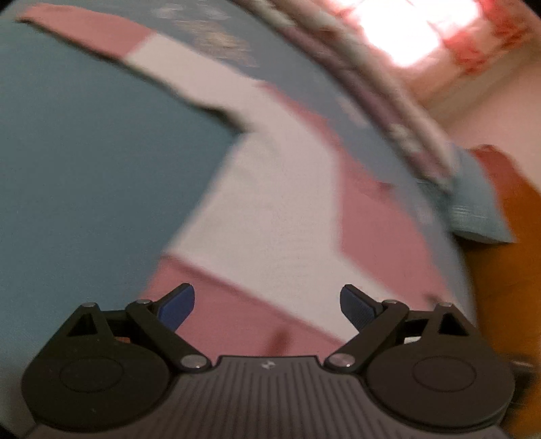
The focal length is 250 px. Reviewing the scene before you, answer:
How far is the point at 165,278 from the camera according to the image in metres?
0.146

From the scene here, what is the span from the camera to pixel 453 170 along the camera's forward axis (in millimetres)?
911

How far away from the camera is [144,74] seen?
208 millimetres

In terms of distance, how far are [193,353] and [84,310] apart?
0.049 metres

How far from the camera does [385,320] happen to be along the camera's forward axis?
0.081 m

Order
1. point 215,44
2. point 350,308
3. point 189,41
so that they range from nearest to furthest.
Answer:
1. point 350,308
2. point 189,41
3. point 215,44

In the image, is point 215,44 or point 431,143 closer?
point 215,44

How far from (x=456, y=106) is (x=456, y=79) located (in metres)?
0.304

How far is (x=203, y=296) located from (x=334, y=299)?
5.49 inches

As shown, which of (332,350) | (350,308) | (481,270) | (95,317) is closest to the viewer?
(95,317)

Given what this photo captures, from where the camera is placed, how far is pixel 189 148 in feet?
0.683

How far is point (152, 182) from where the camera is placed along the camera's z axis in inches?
6.73

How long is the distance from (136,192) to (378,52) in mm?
2439

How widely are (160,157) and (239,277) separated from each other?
114 millimetres

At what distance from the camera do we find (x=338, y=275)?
0.260m

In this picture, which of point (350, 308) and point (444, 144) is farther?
point (444, 144)

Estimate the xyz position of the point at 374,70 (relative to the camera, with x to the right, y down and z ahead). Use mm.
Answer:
(390, -575, 725)

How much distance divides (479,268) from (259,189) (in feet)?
3.824

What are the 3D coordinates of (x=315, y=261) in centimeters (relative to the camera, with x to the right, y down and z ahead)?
(4.8, 3.3, 24.5)

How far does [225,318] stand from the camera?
6.26 inches

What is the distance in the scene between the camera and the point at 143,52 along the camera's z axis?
8.55 inches

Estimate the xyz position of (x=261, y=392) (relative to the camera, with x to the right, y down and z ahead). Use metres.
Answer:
(-0.001, 0.037, 0.047)

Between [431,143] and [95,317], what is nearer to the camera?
[95,317]
